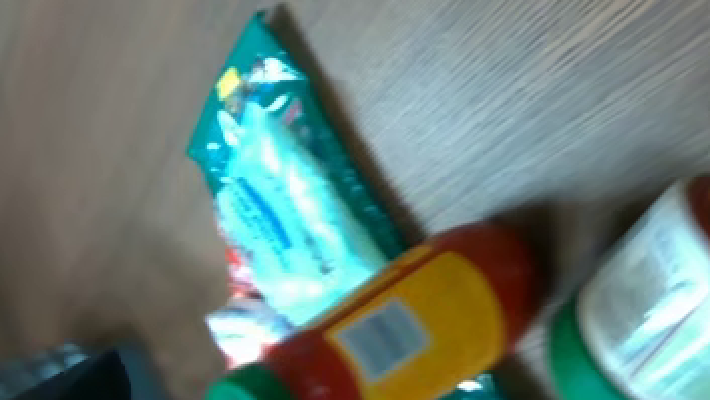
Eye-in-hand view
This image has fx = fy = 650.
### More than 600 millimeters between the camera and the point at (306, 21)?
no

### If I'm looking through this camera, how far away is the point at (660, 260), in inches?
7.3 inches

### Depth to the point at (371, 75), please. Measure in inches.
13.5 inches

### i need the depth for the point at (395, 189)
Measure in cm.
35.2 centimeters

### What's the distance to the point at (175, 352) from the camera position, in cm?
59.9 centimeters

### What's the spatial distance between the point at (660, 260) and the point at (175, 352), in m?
0.492 meters

